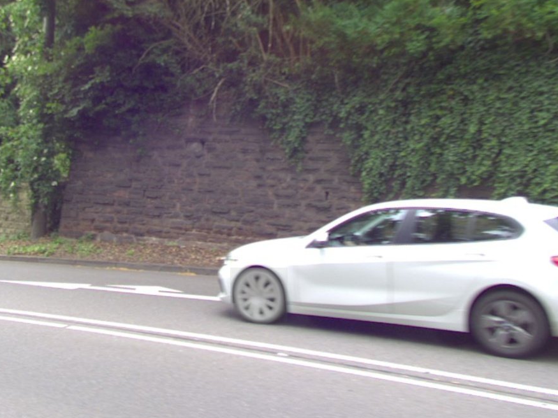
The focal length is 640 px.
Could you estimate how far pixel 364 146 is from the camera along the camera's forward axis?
39.2 feet

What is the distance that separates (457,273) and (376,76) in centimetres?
632

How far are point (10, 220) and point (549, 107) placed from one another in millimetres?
13064

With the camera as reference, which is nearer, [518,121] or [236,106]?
[518,121]

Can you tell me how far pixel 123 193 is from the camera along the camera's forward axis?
14.5 metres

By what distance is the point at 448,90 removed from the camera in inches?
442

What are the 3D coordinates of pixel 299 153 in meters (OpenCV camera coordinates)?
(0.36, -1.07, 12.73)

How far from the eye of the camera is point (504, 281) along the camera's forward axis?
6.23m

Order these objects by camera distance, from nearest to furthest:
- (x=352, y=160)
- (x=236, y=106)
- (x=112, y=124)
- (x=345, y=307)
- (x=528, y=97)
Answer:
(x=345, y=307)
(x=528, y=97)
(x=352, y=160)
(x=236, y=106)
(x=112, y=124)

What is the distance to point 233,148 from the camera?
1350 cm

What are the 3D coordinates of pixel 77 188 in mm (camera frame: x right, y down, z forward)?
(-4887, -485, 14893)

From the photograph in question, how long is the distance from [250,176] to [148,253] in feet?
8.85

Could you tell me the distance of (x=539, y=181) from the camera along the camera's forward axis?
10454 millimetres

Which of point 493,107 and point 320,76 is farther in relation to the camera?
point 320,76

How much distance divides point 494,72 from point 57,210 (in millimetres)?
10675

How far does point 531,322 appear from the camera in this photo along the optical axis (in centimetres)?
614

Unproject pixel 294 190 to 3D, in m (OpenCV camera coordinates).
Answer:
(0.28, -0.36, 12.70)

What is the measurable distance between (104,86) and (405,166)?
7.17m

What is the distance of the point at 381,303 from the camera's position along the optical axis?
682cm

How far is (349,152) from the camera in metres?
12.3

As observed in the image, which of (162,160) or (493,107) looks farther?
(162,160)

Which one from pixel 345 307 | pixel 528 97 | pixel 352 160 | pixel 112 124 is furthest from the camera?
pixel 112 124

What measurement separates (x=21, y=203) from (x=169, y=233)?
17.1ft
